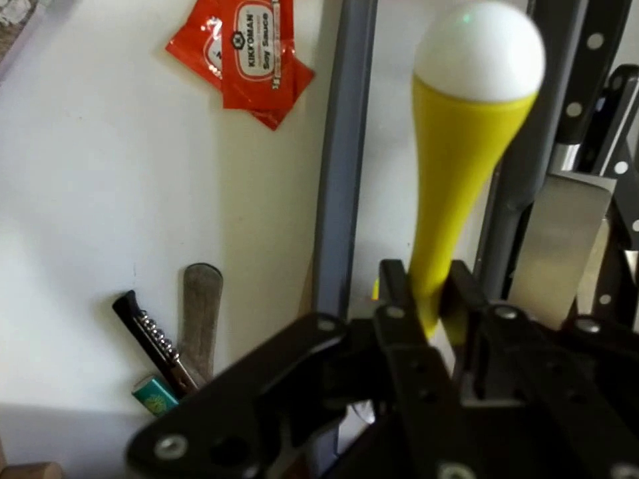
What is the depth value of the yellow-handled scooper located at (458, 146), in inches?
4.8
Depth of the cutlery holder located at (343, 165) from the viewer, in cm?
28.7
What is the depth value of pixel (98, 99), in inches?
12.3
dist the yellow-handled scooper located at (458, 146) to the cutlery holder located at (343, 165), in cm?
16.7
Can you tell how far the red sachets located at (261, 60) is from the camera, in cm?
29.7
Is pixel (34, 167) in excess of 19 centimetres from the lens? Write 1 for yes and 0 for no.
1
